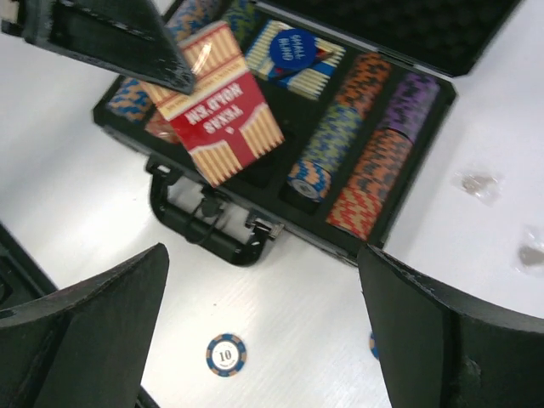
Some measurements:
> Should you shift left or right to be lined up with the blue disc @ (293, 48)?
right
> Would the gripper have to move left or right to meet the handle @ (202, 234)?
left
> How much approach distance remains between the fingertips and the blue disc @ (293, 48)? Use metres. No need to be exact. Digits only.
0.25
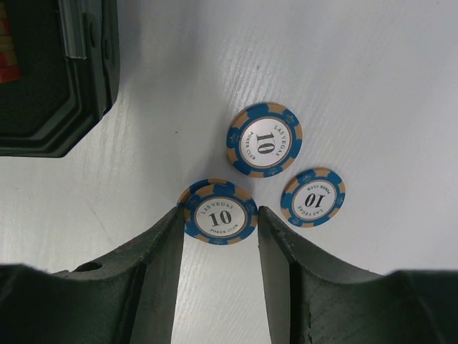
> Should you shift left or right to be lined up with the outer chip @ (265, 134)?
right
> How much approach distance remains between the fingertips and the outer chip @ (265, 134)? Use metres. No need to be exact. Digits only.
0.03
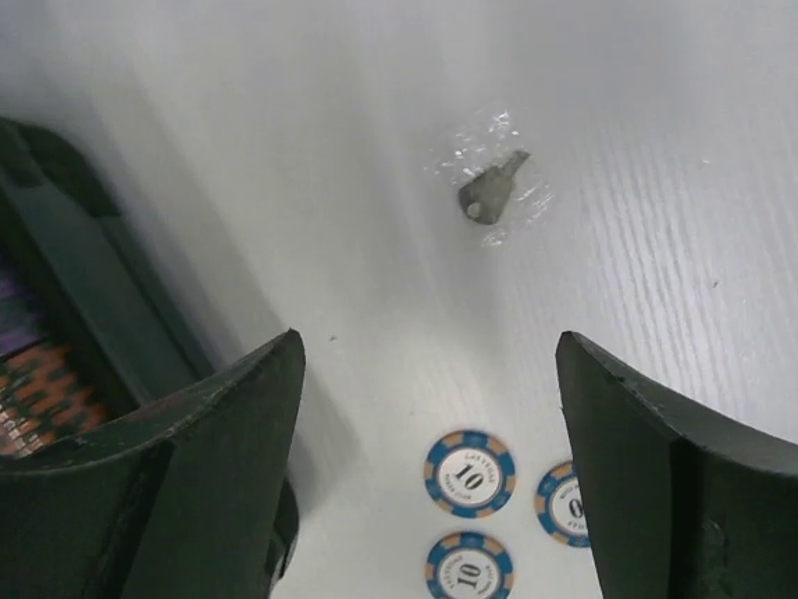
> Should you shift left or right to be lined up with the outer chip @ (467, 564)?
right
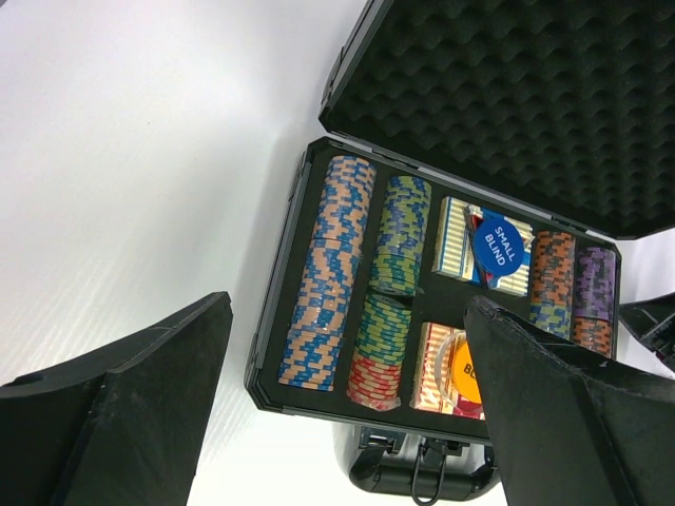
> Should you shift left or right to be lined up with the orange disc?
right
